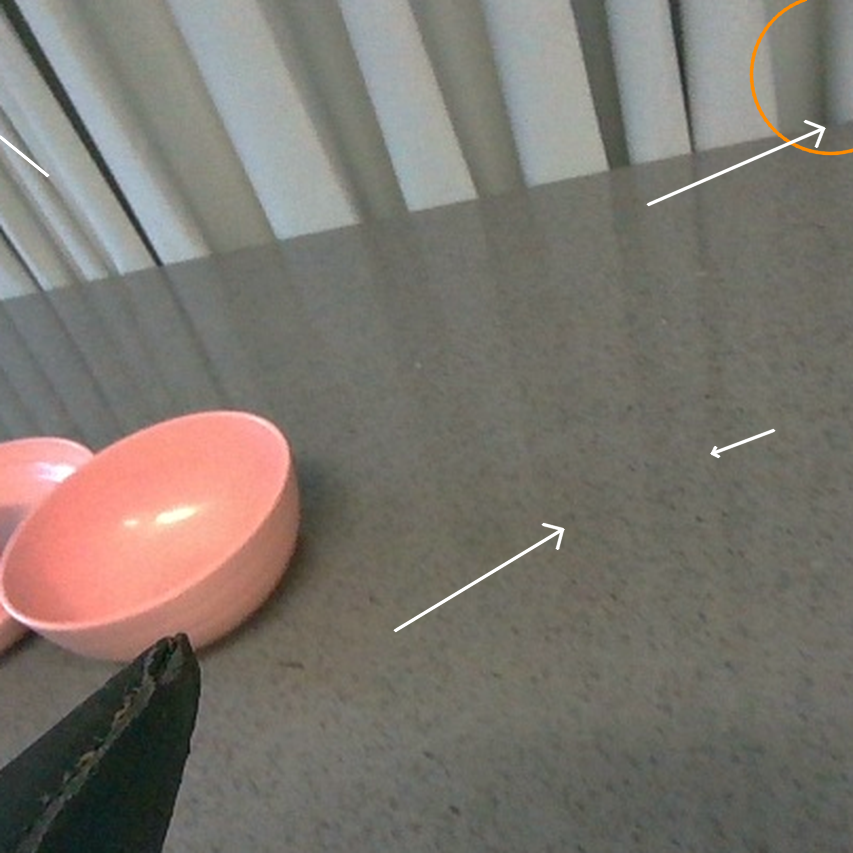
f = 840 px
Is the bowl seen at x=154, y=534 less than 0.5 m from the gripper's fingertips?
yes
